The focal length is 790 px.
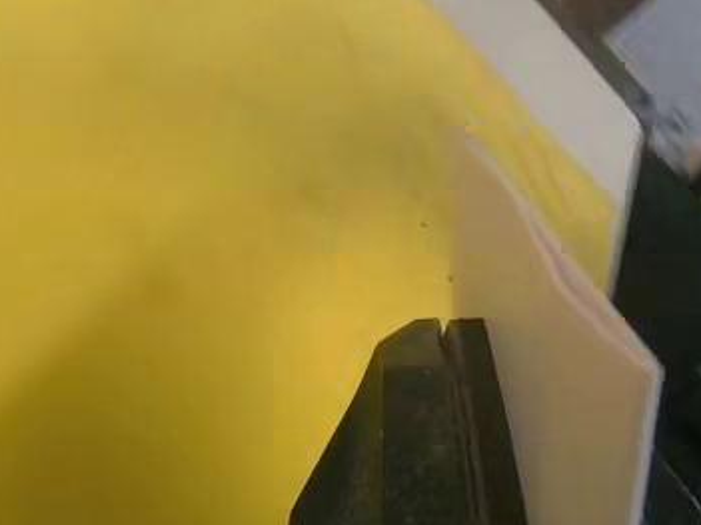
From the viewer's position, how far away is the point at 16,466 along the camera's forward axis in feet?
0.45

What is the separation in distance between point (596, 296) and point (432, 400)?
19 mm

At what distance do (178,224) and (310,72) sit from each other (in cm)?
10.1

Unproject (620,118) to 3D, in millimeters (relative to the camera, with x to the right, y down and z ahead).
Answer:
(195, -104, 559)

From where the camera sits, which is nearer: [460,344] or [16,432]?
[460,344]

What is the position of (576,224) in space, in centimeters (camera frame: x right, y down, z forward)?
(10.5, -1.7, 36.1)

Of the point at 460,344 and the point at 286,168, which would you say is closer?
the point at 460,344

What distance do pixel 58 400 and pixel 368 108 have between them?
171 mm

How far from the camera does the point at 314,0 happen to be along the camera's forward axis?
30.5 cm

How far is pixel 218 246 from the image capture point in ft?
0.65

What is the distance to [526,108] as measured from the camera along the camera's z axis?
0.40 metres

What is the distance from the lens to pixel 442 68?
354mm

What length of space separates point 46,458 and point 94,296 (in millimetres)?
37

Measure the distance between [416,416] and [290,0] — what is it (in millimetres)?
249

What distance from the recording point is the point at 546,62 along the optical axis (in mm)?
507

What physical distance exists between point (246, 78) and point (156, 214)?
0.235 feet

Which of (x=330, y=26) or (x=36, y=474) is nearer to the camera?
(x=36, y=474)

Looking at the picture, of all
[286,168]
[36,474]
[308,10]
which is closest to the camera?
[36,474]

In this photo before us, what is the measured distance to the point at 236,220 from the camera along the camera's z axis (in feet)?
0.68

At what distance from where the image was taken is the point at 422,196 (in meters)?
0.28

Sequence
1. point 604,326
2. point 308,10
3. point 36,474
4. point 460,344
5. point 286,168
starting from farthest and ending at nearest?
point 308,10 > point 286,168 > point 36,474 > point 460,344 > point 604,326

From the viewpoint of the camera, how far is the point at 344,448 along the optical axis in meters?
0.07

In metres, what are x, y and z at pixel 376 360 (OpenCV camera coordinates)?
(0.003, 0.010, 0.078)
